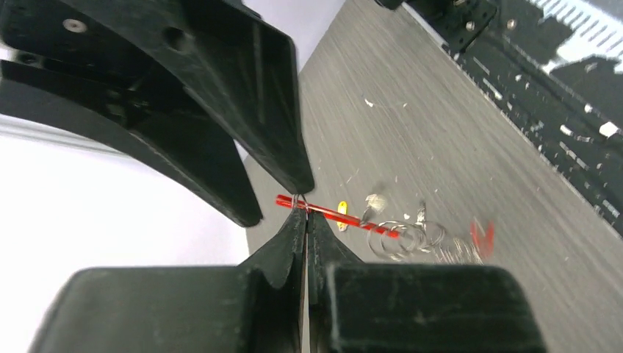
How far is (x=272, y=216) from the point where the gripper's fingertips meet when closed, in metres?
0.69

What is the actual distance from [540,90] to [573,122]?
55mm

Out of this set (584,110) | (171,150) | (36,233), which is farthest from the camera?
(36,233)

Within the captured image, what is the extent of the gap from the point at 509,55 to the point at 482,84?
0.04m

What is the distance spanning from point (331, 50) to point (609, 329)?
66.4 cm

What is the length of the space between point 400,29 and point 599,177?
1.270 ft

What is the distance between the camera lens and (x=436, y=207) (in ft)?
1.48

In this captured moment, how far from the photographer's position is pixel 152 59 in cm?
14.0

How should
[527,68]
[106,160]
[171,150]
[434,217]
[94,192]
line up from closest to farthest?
[171,150] → [527,68] → [434,217] → [94,192] → [106,160]

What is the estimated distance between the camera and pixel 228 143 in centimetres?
17.4

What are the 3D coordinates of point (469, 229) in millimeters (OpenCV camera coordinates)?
(202, 66, 405)

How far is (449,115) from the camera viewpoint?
1.496 feet

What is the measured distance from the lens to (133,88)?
149 mm

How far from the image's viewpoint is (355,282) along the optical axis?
0.03 meters

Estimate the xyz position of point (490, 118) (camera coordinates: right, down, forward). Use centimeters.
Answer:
(23.1, -7.8, 40.7)

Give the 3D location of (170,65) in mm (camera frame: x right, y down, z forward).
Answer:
(-53, -42, 119)

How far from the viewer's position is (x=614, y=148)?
30.3 centimetres

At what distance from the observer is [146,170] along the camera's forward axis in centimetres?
93.6

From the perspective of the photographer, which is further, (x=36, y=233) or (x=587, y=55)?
(x=36, y=233)

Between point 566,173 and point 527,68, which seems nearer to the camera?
point 566,173

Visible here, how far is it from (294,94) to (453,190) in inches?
13.73

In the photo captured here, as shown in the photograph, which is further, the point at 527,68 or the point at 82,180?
the point at 82,180

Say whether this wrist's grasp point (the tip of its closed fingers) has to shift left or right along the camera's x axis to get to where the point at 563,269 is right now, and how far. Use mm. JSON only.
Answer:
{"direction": "right", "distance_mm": 260}

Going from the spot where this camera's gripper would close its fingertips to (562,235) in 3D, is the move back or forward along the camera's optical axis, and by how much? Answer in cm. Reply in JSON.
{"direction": "forward", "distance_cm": 17.6}

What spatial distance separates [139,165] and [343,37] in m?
0.68

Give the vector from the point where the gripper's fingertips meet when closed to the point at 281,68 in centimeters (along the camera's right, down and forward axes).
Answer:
(-1.2, -7.1, 0.5)

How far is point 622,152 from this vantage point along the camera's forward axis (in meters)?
0.30
